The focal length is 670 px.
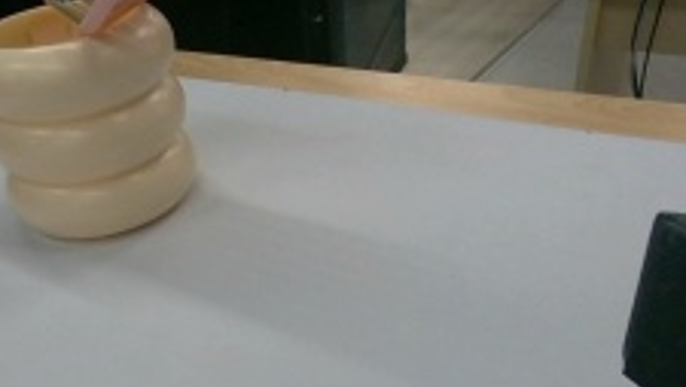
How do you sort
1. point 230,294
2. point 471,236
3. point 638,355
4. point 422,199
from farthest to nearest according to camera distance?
point 422,199 > point 471,236 > point 230,294 > point 638,355

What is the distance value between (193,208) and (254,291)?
0.083 metres

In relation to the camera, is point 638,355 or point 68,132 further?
point 68,132

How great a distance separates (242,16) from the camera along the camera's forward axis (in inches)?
61.05

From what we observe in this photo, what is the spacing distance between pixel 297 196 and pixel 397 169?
0.059m

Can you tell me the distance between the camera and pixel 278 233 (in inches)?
12.67

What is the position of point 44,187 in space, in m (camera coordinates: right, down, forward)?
(-0.147, -0.004, 0.311)

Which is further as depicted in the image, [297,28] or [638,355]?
[297,28]

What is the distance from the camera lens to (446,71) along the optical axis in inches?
97.58

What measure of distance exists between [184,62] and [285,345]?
1.361ft

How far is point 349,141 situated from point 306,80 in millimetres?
158

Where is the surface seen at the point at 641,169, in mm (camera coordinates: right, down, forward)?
(147, -11, 354)

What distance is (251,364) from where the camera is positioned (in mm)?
245

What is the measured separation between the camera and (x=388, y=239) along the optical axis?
12.35 inches

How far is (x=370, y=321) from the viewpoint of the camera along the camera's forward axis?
0.863ft

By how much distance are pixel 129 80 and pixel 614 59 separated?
56.39 inches

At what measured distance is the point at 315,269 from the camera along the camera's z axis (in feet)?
0.970

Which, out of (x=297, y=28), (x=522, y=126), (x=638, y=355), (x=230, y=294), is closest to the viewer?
(x=638, y=355)

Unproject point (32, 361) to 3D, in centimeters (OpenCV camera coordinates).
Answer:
(-12.5, 6.7, 24.9)

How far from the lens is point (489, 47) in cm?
266.8

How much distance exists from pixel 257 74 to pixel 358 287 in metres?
0.324

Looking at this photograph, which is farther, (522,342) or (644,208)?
(644,208)

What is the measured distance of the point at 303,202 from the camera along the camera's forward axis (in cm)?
34.8
